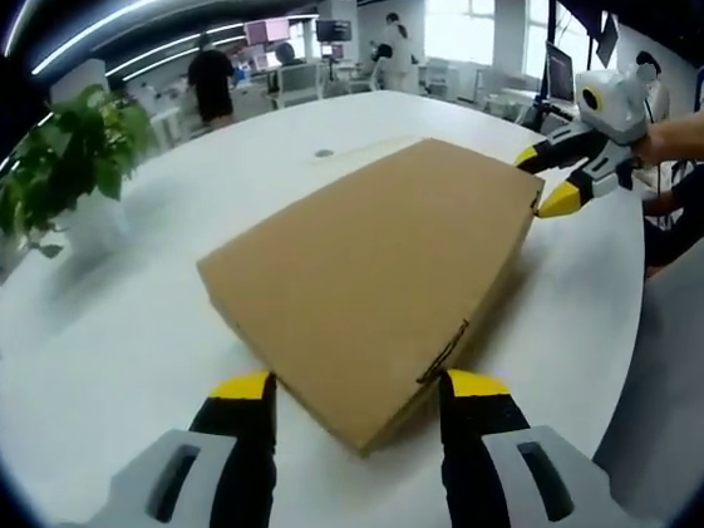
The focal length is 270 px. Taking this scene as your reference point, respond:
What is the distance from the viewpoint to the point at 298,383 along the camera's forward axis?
100mm

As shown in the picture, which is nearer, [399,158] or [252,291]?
[252,291]

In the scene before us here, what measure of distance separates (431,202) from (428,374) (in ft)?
0.411

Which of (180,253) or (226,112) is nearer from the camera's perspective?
(180,253)

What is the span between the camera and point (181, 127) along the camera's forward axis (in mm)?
2221

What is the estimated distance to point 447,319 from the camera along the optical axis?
115 millimetres

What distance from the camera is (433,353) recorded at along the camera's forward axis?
0.341ft

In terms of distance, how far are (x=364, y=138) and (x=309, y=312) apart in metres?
0.533

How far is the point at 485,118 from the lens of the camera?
71.2 cm

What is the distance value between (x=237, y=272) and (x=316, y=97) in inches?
111.93

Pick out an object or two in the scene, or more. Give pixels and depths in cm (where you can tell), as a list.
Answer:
- flat brown cardboard shoe box (363, 272): 13.7 cm
- white round table (112, 322)
- small round grommet (323, 152): 50.4 cm
- potted green plant (68, 166)

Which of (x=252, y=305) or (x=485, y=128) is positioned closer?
(x=252, y=305)

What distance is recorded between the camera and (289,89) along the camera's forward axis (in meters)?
2.136

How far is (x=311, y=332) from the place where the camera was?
0.115 meters

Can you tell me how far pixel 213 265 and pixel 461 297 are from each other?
14.7 centimetres

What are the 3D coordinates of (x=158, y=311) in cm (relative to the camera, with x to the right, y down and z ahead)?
(-22.4, 5.6, 24.4)

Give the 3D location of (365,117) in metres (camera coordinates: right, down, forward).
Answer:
(0.038, -0.431, 0.695)

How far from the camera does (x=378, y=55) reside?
100.58 inches
